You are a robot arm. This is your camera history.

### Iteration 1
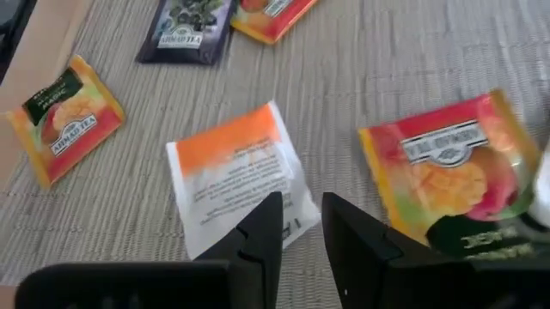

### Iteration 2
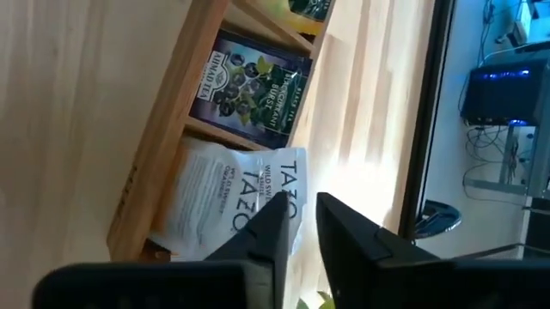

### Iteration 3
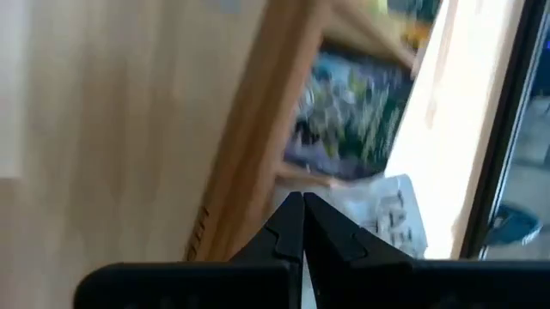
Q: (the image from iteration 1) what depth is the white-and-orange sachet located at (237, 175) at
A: ~142 millimeters
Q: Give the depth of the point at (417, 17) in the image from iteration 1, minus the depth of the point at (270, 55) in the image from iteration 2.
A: -30 millimeters
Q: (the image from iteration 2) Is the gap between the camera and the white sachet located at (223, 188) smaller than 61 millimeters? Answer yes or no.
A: No
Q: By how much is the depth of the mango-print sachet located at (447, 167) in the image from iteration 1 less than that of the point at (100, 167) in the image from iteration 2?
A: 42 millimeters
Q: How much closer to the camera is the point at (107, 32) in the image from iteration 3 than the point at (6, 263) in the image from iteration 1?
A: 42 millimeters
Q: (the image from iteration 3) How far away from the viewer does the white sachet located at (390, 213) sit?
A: ~124 millimeters
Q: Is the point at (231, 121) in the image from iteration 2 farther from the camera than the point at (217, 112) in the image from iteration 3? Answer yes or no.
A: Yes
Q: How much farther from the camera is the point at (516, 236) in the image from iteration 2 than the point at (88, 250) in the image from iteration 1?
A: 3473 millimeters
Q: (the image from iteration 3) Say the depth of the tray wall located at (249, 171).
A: ~127 millimeters
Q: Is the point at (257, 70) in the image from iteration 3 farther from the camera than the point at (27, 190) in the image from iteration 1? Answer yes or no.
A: No
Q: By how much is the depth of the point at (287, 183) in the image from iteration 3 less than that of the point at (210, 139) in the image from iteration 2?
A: 39 millimeters
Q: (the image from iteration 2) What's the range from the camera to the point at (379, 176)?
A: ~332 millimeters
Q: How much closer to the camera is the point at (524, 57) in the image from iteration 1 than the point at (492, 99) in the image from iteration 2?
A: 2213 millimeters
